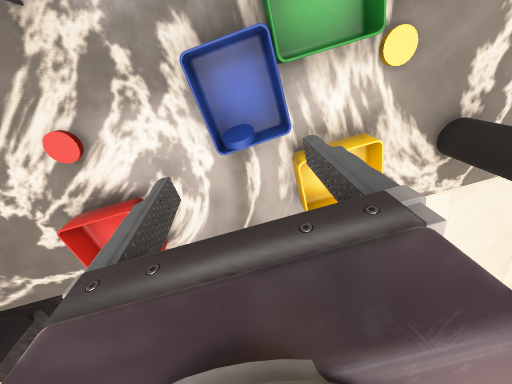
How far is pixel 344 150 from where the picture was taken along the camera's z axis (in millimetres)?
135

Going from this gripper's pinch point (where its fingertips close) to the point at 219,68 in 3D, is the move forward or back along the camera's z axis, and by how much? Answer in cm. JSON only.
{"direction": "forward", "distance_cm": 9.4}

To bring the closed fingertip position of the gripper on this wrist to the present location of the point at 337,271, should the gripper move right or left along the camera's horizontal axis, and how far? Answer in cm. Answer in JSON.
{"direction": "right", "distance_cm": 3.3}

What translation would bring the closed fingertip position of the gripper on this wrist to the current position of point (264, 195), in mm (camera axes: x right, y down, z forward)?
(28, 24, 190)

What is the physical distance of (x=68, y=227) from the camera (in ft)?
1.048

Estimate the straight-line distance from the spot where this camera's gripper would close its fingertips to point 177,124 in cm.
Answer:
17.3

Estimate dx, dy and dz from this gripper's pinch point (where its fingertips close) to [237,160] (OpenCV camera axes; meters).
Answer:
(-0.014, -0.030, 0.156)

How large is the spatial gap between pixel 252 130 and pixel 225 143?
0.039m

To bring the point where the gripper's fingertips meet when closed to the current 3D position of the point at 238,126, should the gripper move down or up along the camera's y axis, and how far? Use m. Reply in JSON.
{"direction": "up", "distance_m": 0.072}

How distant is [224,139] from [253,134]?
0.038 metres

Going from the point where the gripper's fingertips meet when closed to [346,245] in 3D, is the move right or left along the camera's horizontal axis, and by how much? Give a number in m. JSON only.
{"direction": "right", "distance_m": 0.038}

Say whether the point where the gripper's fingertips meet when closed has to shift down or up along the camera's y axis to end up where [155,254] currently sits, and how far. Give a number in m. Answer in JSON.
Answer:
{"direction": "down", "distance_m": 0.040}

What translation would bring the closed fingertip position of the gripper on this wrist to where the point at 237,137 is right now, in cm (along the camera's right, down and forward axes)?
(-1.0, -5.2, 10.2)

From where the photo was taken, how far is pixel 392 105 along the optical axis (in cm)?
32.3

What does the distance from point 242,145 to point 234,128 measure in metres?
0.038

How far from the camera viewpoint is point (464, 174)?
1.285 feet

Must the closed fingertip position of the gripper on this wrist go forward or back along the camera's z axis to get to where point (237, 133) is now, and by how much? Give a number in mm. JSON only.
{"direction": "forward", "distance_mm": 109}

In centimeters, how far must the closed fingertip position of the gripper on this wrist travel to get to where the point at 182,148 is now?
17.4

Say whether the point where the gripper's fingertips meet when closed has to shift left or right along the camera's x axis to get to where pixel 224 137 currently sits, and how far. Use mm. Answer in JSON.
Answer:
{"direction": "left", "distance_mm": 28}

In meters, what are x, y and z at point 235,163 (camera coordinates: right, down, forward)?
(-0.032, -0.044, 0.343)
